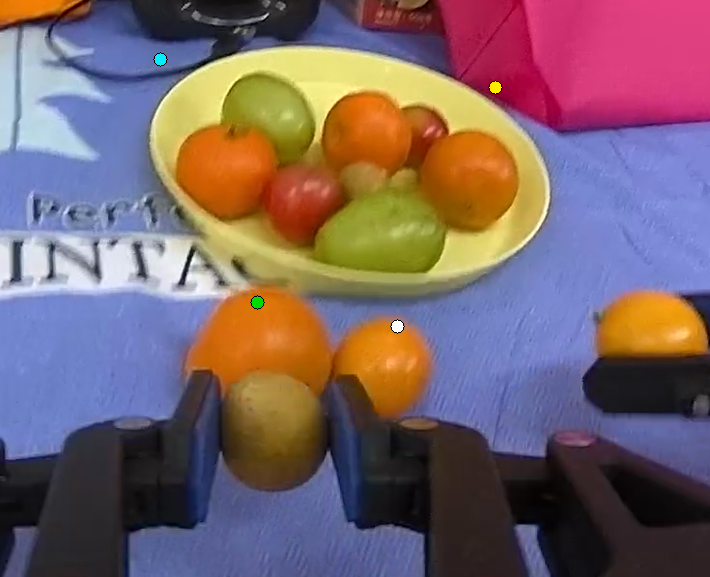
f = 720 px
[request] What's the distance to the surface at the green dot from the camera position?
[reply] approximately 21.3 centimeters
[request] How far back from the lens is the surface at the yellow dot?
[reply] approximately 40.0 centimeters
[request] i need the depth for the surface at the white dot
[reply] approximately 22.8 centimeters
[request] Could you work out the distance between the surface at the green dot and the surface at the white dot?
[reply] approximately 4.5 centimeters
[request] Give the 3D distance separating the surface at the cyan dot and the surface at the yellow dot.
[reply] approximately 19.6 centimeters
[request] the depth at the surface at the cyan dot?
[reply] approximately 39.3 centimeters
